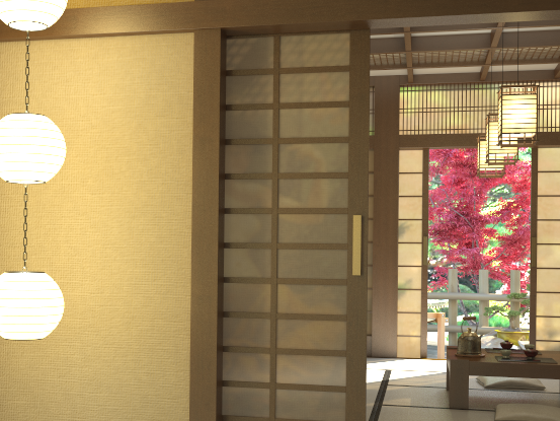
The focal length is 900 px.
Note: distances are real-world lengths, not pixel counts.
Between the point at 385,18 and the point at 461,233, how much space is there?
8.69 meters

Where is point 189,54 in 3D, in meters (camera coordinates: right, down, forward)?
(-0.47, -0.80, 4.64)

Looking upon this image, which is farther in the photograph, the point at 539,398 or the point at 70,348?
the point at 539,398

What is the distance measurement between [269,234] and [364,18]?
1164mm

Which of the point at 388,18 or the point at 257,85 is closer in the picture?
the point at 388,18

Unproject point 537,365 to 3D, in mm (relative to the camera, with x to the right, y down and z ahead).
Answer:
(1785, 1085, 6427)

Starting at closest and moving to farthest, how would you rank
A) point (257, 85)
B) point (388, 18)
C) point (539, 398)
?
1. point (388, 18)
2. point (257, 85)
3. point (539, 398)

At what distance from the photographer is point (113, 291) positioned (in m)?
4.64

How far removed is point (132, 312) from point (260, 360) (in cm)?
71

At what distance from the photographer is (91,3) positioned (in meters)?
4.74

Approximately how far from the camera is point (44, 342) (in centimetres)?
469

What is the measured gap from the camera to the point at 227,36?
15.5 ft

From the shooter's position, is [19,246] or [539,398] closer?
[19,246]

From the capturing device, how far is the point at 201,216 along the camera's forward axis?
4541 millimetres

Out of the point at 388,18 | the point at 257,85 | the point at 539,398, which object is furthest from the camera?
the point at 539,398

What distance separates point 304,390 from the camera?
459 cm

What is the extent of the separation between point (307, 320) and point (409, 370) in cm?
421

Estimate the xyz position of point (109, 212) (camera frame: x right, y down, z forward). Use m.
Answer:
(-0.89, 0.01, 4.67)

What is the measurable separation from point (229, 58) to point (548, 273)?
5.91 m

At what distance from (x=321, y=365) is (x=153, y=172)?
1314mm

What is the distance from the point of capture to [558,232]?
9611 millimetres

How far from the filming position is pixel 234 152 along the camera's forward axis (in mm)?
4714

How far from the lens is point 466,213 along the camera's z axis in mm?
12500
